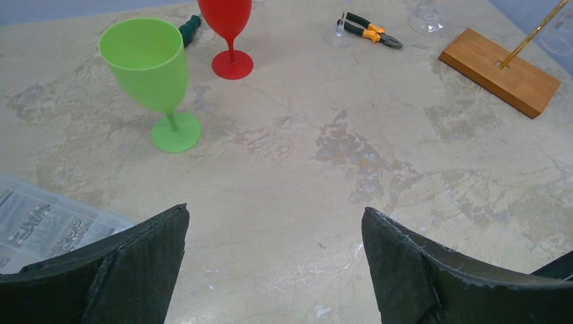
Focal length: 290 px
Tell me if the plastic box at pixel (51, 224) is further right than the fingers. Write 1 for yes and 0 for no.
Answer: 0
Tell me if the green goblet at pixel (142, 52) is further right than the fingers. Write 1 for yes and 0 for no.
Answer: 0
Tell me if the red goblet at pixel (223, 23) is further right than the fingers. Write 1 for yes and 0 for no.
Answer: 0
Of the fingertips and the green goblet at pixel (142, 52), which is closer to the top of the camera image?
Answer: the green goblet at pixel (142, 52)
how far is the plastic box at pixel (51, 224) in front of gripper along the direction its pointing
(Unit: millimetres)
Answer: 92 millimetres
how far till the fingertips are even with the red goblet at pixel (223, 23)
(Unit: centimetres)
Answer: 35.1 centimetres
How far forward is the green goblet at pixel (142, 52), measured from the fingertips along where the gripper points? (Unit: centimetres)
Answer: 25.2 centimetres
